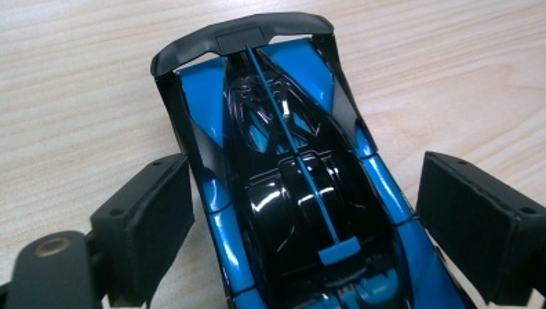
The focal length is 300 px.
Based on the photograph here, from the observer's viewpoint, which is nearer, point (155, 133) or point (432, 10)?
point (155, 133)

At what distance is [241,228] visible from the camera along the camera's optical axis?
0.08 metres

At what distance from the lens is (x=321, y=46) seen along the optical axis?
4.03 inches

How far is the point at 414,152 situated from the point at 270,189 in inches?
3.21

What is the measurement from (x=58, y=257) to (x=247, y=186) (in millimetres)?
45

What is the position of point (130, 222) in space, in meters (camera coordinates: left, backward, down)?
(0.029, -0.061, 0.014)

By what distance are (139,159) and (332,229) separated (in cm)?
8.5

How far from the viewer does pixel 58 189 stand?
0.381ft

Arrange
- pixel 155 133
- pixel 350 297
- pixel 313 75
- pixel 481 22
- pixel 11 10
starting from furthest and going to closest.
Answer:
pixel 481 22 → pixel 11 10 → pixel 155 133 → pixel 313 75 → pixel 350 297

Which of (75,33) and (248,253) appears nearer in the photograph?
(248,253)

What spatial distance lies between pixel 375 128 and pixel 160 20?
121mm

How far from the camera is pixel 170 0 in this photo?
0.521ft

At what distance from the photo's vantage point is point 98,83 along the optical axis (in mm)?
136

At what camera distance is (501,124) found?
5.58 inches

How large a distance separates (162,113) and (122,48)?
4.3cm

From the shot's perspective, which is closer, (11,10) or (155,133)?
(155,133)

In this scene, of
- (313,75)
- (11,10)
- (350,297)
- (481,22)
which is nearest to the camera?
(350,297)

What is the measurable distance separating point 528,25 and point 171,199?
0.22 metres

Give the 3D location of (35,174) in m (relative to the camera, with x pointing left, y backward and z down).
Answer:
(0.094, -0.118, 0.008)

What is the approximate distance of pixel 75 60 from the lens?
0.459 feet

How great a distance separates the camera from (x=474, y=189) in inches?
2.69

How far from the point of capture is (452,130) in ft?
0.46

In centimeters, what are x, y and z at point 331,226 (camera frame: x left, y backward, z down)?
(-1.6, -8.0, 1.9)
